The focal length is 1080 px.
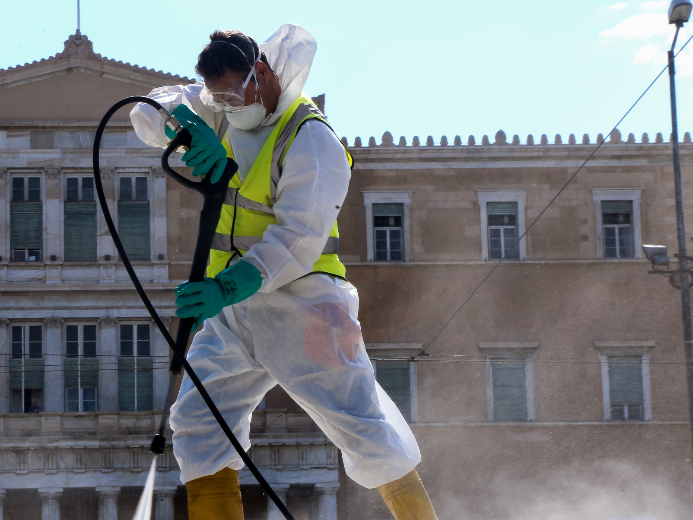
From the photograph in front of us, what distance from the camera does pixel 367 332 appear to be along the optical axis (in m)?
22.8

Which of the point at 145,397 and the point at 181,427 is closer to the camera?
the point at 181,427

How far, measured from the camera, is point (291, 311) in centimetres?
372

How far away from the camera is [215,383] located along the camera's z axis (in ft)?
12.7

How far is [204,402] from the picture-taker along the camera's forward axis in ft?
12.6

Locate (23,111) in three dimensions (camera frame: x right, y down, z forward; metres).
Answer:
(-6.71, -3.09, 22.17)

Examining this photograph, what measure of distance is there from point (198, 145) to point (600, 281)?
67.2ft

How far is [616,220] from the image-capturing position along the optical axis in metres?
23.5

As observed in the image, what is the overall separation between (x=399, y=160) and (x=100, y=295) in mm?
6857

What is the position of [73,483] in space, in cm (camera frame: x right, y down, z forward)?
(-530, 434, 2069)

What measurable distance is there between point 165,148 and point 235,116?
481 mm

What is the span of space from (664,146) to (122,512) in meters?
13.5

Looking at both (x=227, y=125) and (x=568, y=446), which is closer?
(x=227, y=125)

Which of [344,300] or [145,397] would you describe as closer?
[344,300]

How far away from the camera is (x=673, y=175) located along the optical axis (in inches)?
847

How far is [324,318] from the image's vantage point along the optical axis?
373 cm

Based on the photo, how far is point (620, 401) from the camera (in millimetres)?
22970

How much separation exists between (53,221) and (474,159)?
8.94 m

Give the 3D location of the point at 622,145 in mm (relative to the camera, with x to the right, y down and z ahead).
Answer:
(5800, -2419, 23270)

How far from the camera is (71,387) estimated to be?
21.8m

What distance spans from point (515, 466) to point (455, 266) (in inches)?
169
